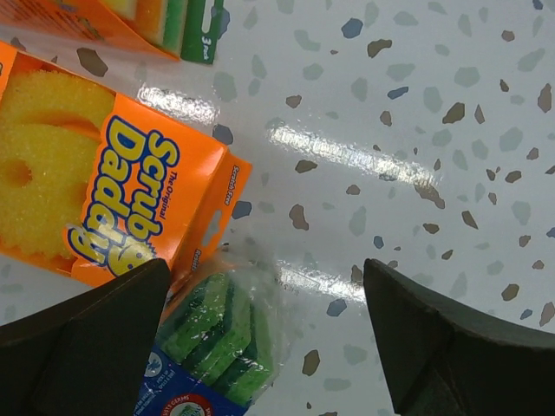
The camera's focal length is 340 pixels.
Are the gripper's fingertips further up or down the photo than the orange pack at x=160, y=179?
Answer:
Down.
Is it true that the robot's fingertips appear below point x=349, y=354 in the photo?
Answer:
No.
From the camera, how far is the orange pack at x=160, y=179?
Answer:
Approx. 0.182 m.
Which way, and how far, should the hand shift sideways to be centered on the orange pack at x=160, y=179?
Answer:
Left: 0.057 m.
